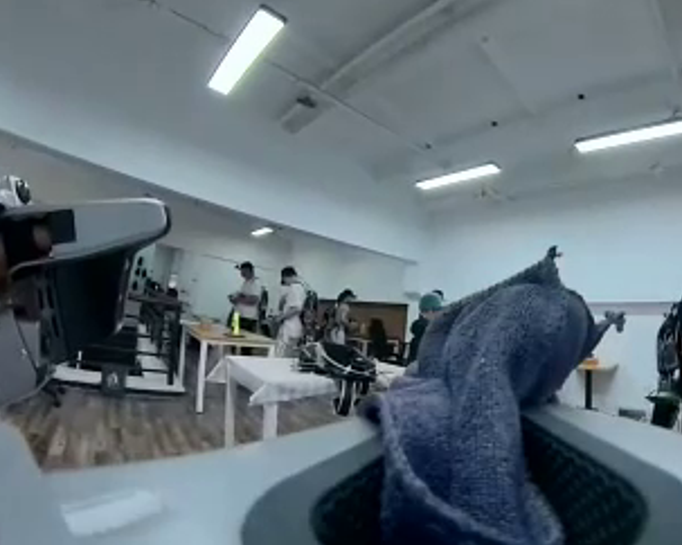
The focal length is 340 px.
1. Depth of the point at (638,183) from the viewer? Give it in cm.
roughly 297.0 centimeters
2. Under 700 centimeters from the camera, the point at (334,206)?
yes
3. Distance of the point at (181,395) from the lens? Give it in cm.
roughly 380.2 centimeters
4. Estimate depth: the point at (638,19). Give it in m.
roughly 1.441 meters
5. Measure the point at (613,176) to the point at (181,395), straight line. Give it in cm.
roughly 577.2 centimeters
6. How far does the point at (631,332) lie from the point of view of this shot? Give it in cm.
roughly 301.4 centimeters
